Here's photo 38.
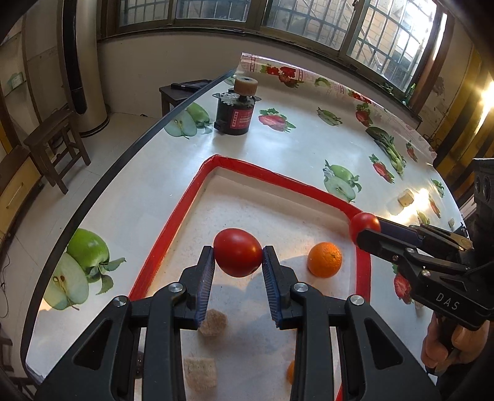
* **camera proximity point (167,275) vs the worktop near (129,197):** Point (167,275)
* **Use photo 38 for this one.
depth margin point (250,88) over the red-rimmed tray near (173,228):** 80 mm
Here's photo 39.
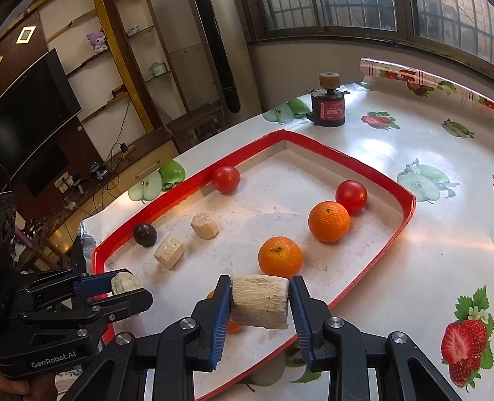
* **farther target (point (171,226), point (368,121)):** Point (368,121)
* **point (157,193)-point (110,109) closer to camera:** Point (157,193)
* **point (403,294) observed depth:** 132 mm
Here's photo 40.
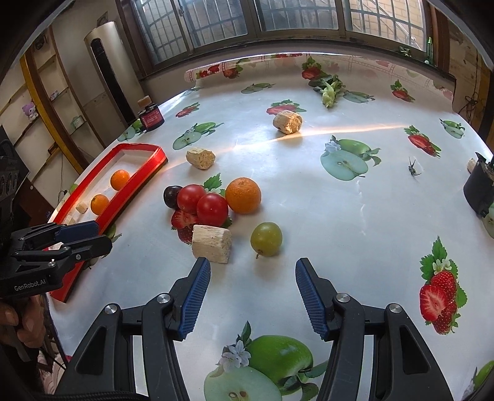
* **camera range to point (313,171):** 209 mm
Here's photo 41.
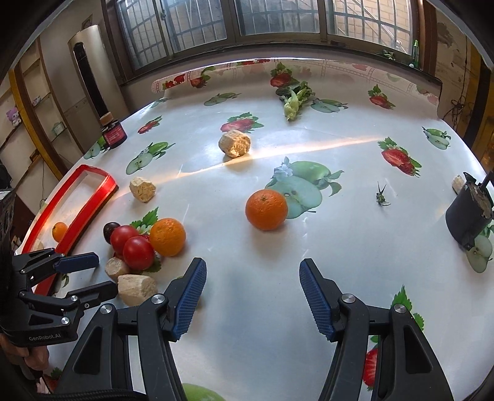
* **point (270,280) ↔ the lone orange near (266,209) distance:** 56 mm
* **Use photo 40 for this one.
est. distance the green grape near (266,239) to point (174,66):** 1924 mm
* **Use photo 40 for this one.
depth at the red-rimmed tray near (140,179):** 245 mm
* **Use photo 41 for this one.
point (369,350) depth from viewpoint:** 93 mm
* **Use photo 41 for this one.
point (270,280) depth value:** 144 mm
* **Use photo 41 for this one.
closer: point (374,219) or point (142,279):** Point (142,279)
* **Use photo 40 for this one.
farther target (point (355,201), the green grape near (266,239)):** Point (355,201)
